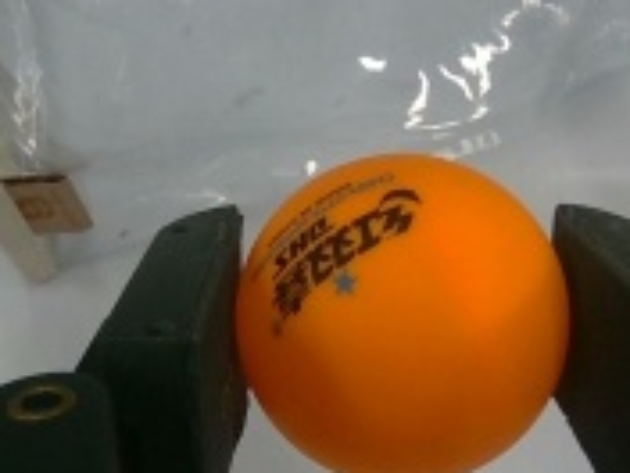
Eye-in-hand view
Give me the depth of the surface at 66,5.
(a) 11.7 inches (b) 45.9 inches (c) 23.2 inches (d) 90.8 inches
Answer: (a)
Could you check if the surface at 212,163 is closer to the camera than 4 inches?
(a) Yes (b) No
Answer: (b)
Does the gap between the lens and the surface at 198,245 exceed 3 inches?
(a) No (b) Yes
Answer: (b)
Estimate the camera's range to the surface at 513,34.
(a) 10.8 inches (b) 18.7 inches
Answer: (a)
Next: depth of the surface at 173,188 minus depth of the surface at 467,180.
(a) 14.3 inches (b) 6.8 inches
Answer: (b)
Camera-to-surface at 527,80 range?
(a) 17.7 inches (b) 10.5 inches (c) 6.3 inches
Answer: (b)
